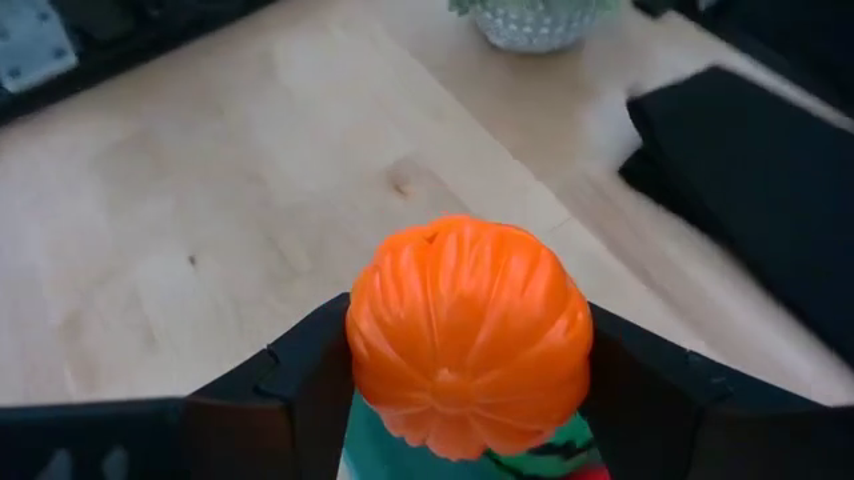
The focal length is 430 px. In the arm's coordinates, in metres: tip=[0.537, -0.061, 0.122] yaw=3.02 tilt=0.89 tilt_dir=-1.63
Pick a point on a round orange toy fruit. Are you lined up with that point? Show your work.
Round orange toy fruit: pixel (470, 326)
Spot straight below the gripper: (470, 319)
Offset right in the picture ≈ 0.000 m
Offset up in the picture ≈ -0.014 m
Picture right, in the arm's axes = (cos(yaw), sin(yaw)) = (cos(3.02), sin(3.02)) = (-0.993, 0.121)
Picture up, in the arm's axes = (-sin(yaw), cos(yaw)) = (-0.121, -0.993)
Move = offset right × picture right + offset up × picture up = 0.000 × (-0.993, 0.121) + (-0.014) × (-0.121, -0.993) = (0.002, 0.014) m
Target = tip + move = (0.537, -0.061) + (0.002, 0.014) = (0.539, -0.047) m
Distance to move = √(0.002² + 0.014²) = 0.014 m
Lined up (within 0.02 m)? 0.014 < 0.02, so yes
